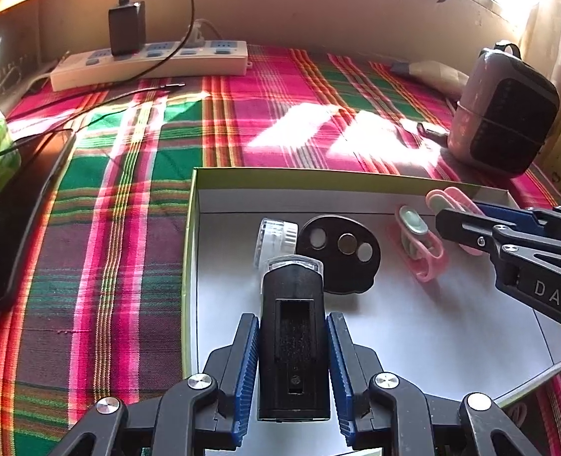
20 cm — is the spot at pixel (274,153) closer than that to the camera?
No
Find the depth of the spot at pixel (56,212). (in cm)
17.1 cm
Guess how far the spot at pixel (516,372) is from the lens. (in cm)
14.0 cm
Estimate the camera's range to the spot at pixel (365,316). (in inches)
6.1 in
